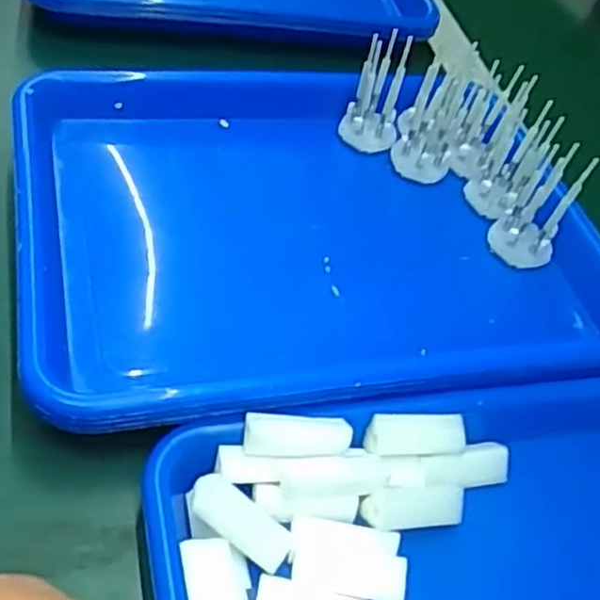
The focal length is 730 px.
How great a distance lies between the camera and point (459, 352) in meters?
0.360

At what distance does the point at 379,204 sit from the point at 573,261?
121mm

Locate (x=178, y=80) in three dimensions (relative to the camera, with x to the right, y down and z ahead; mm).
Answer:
(-79, -143, 467)

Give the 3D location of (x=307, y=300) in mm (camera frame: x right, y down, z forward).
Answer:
(4, 0, 404)

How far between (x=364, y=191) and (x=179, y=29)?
218mm

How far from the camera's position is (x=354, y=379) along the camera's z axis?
1.108 ft

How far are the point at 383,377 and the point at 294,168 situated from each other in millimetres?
188

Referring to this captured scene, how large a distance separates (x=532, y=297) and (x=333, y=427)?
174 millimetres

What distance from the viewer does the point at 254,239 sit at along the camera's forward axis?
1.421 ft

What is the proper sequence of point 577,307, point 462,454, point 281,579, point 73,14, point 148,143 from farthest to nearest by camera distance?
point 73,14 → point 148,143 → point 577,307 → point 462,454 → point 281,579

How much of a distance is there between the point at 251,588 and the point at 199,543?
0.032 meters

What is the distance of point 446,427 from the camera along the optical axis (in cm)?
34.9

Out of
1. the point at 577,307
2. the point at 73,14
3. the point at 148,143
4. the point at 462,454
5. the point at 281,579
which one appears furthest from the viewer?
the point at 73,14

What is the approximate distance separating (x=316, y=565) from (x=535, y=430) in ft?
0.458

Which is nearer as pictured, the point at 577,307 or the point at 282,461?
the point at 282,461

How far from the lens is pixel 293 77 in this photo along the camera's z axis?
19.21 inches

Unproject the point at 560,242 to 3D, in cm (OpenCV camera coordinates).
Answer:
(15.7, -3.5, 44.5)

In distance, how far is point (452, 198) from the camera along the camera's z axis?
483 millimetres

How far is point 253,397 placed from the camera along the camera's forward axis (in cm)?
32.3

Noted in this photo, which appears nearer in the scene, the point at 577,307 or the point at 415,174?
the point at 577,307

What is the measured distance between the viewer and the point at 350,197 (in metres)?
0.461

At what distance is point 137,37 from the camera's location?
0.561 metres
